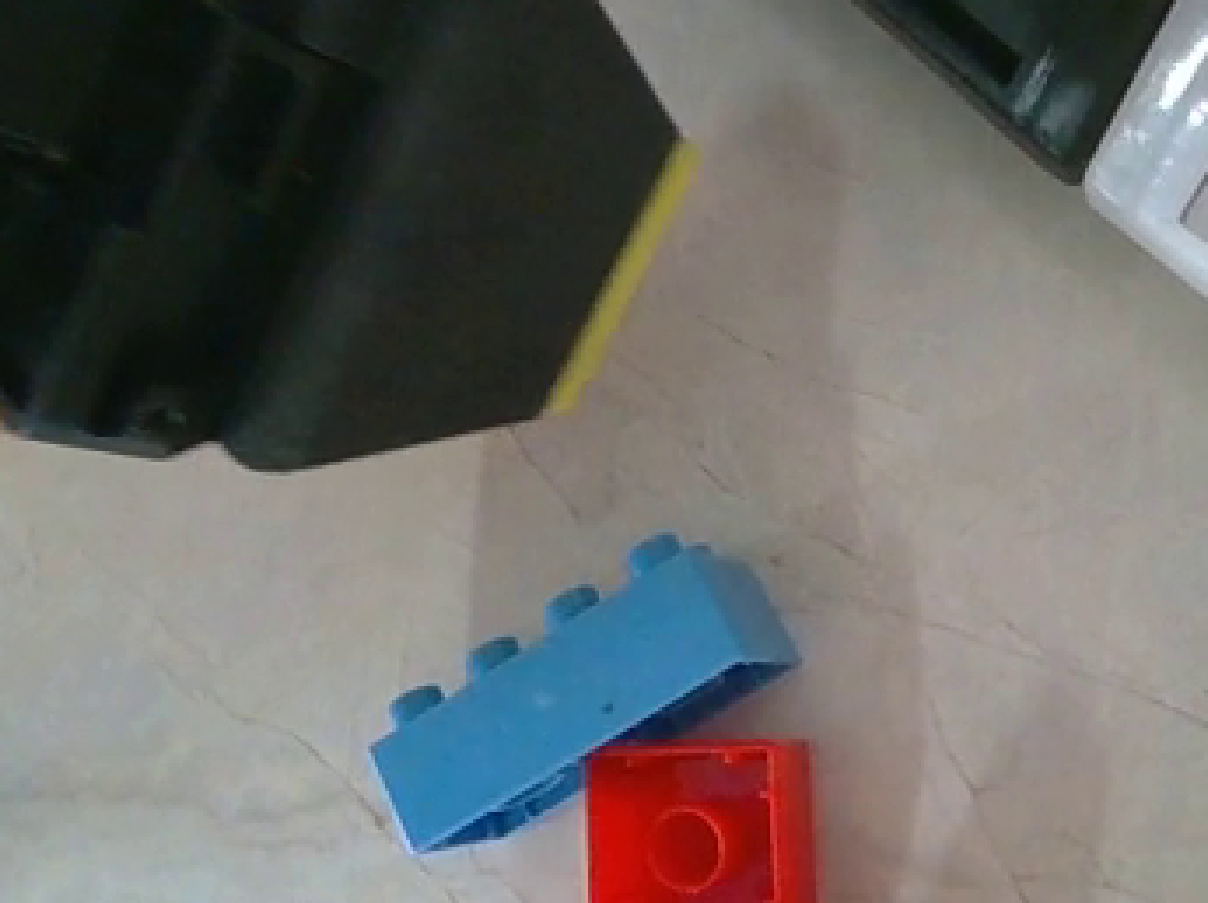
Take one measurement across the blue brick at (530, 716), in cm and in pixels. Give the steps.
Actual size ≈ 6.9 cm
Endpoints: (385, 804), (757, 580)
Apparent size = sqrt((757 - 385)^2 + (804 - 580)^2) = 434 px
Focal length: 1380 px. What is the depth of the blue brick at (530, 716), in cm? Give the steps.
Distance = focal length * actual size / apparent size = 1380 * 6.9 / 434 = 21.9 cm
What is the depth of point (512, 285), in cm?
14.6
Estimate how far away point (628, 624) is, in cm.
20.9
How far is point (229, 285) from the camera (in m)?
0.135
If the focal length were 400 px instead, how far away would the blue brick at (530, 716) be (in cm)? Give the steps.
Distance = focal length * actual size / apparent size = 400 * 6.9 / 434 = 6.4 cm
